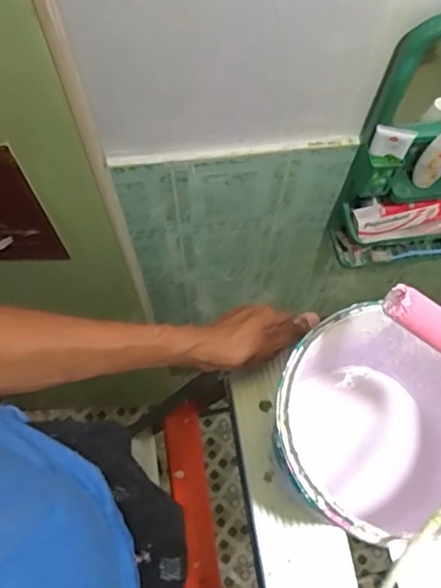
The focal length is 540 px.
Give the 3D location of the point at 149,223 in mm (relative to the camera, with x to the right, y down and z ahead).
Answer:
(-145, -144, 1119)

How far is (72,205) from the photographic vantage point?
796mm

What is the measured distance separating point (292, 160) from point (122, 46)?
353 millimetres

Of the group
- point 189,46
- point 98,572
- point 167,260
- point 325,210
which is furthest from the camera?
point 167,260

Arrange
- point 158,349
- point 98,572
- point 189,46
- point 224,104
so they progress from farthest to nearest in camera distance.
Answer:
point 224,104
point 189,46
point 158,349
point 98,572

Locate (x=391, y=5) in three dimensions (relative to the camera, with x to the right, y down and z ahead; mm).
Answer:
(224, -379, 712)

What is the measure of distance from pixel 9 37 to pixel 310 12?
15.71 inches

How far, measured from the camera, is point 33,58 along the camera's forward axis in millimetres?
530

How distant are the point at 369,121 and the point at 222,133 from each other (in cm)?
23.5

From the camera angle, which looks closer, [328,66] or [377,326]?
[377,326]

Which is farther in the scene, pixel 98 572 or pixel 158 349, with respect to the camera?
pixel 158 349

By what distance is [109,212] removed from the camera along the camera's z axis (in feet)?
2.692

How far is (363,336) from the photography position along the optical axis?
453 mm

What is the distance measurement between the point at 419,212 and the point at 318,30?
43.8 centimetres

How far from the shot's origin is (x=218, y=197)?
1049 mm

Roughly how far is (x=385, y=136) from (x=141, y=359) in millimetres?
594

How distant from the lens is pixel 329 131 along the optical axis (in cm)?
90.7

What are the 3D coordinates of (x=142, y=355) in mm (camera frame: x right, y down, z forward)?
(-66, 52, 463)

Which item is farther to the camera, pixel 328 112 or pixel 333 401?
pixel 328 112

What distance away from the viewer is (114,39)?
0.735 meters

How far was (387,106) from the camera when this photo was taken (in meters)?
0.820

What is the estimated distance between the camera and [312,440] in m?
0.513

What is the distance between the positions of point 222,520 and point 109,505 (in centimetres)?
182.0
